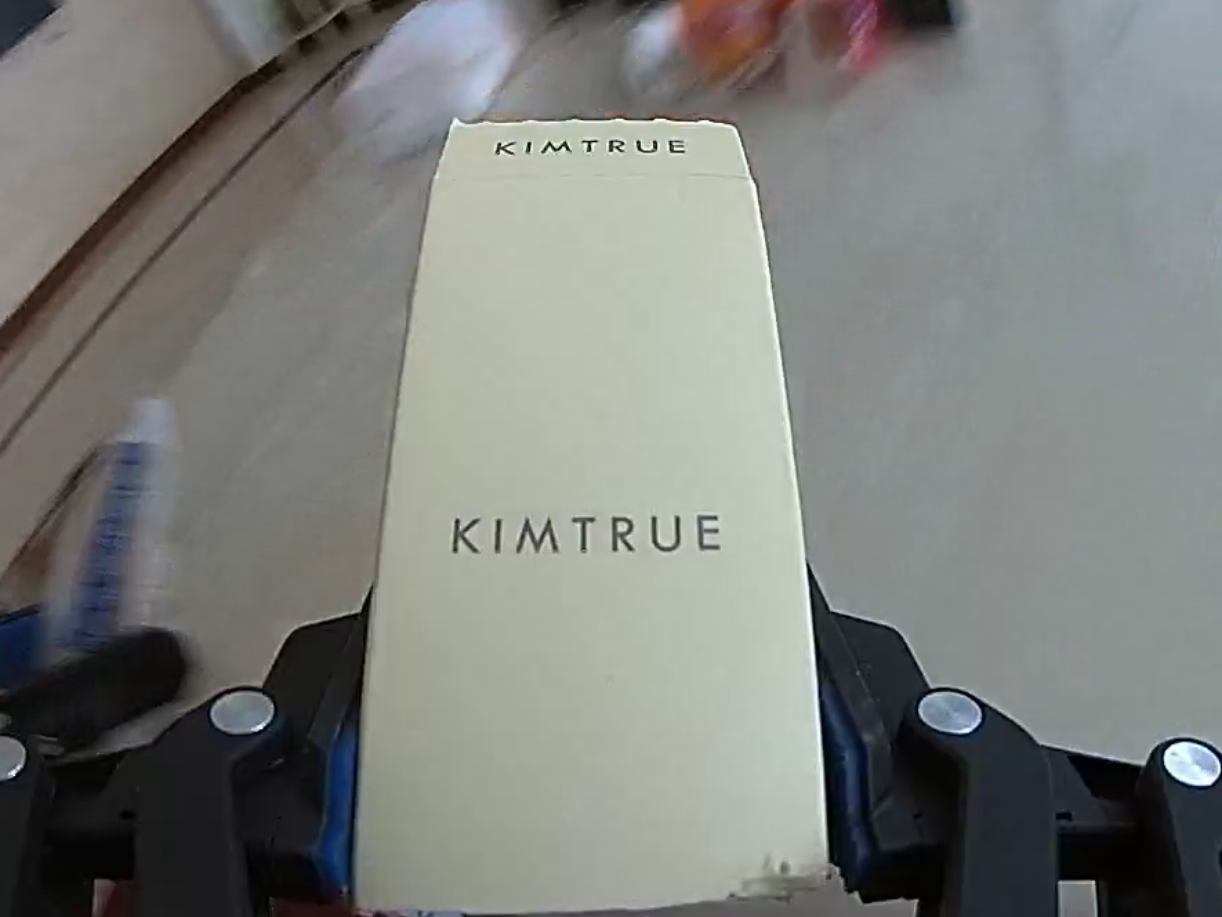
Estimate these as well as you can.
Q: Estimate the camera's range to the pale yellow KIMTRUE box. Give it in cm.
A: 7.6 centimeters
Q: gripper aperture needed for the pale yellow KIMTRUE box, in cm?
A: 4.5 centimeters
